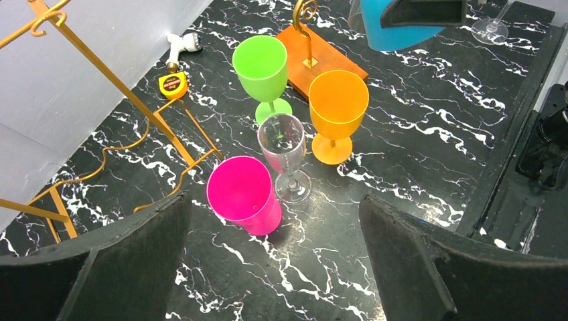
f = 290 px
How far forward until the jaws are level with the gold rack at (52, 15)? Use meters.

0.194 m.

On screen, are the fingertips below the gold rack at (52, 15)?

Yes.

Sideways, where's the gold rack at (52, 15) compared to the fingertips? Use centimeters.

20.8 cm left.

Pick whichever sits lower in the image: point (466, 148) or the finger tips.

The finger tips.

